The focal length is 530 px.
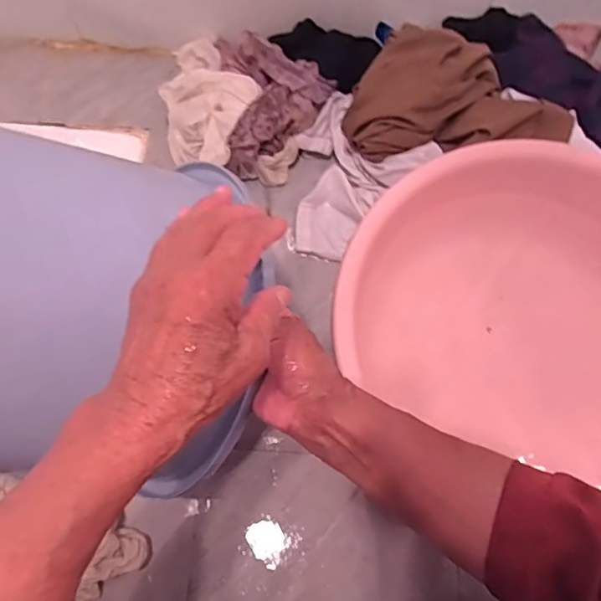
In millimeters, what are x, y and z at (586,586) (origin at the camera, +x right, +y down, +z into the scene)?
(163, 163, 305)

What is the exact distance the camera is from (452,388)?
66.3 centimetres

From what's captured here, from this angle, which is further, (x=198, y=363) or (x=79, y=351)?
(x=79, y=351)

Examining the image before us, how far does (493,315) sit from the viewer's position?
67.6cm

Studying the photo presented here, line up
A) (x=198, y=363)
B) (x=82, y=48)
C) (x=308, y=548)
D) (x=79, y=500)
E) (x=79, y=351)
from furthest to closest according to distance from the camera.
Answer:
1. (x=82, y=48)
2. (x=308, y=548)
3. (x=79, y=351)
4. (x=198, y=363)
5. (x=79, y=500)

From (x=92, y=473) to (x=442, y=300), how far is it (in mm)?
517

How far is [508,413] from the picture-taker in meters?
0.658

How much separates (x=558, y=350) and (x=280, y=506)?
39.2 centimetres

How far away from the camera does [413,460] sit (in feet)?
1.180

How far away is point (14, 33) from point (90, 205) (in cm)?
69.2

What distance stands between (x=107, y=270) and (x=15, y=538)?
20.3cm

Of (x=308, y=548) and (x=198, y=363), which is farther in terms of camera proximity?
(x=308, y=548)

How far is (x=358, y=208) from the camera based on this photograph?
73.3cm

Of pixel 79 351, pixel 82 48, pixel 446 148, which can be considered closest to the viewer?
pixel 79 351

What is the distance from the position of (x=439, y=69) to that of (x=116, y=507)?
61.8cm

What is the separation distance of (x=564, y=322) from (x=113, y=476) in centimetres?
59.7

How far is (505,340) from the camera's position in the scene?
2.209 ft

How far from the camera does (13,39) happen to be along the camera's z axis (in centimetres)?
88.0

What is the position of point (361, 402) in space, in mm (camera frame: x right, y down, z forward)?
(44, 73, 383)

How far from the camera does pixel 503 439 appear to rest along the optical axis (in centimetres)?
65.1

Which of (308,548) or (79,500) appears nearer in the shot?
(79,500)

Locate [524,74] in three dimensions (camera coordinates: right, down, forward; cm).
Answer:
(32.7, -32.9, 77.8)

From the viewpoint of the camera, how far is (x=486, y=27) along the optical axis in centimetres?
78.1
